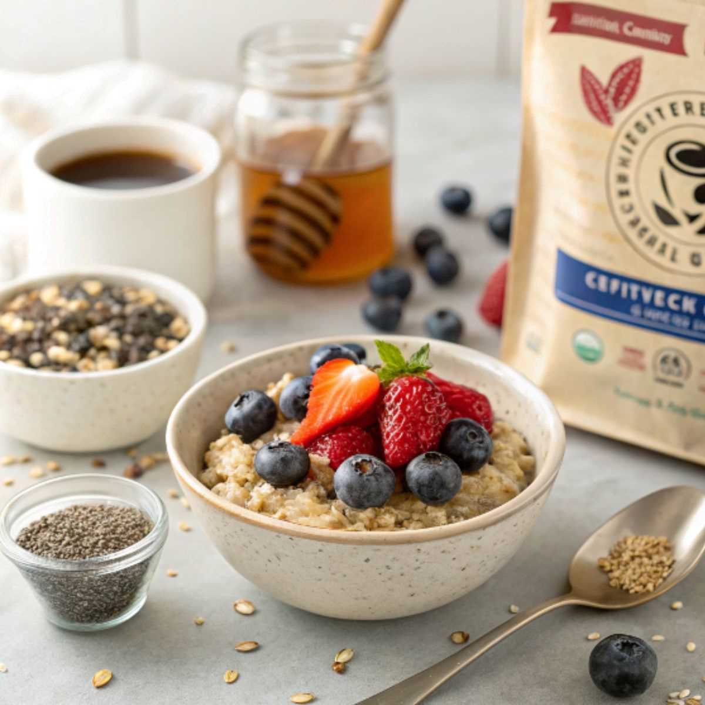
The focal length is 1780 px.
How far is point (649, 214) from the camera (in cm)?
63.1
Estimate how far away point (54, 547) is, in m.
0.559
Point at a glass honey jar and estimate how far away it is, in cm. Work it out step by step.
Pixel: (314, 152)
Endpoints: (307, 23), (322, 281)
Apparent size = √((322 - 307)² + (281 - 23)²) = 258 px
Physical size ≈ 11.2 cm
Depth = focal length × physical size / apparent size = 1780 × 11.2 / 258 = 77.3 cm
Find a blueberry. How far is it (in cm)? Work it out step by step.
Pixel: (623, 665)
Endpoints: (590, 662), (655, 670)
Apparent size = √((655 - 590)² + (670 - 662)²) = 65 px
Physical size ≈ 2.0 cm
Depth = focal length × physical size / apparent size = 1780 × 2.0 / 65 = 54.8 cm
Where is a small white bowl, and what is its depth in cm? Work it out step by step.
Pixel: (366, 554)
Endpoints: (189, 498), (544, 498)
Apparent size = 544 - 189 = 355 px
Physical size ≈ 10.8 cm
Depth = focal length × physical size / apparent size = 1780 × 10.8 / 355 = 54.2 cm
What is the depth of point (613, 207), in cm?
64.0
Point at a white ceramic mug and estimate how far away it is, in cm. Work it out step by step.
Pixel: (127, 211)
Endpoints: (24, 194), (214, 212)
Apparent size = √((214 - 24)² + (212 - 194)²) = 191 px
Physical size ≈ 7.8 cm
Depth = focal length × physical size / apparent size = 1780 × 7.8 / 191 = 72.7 cm
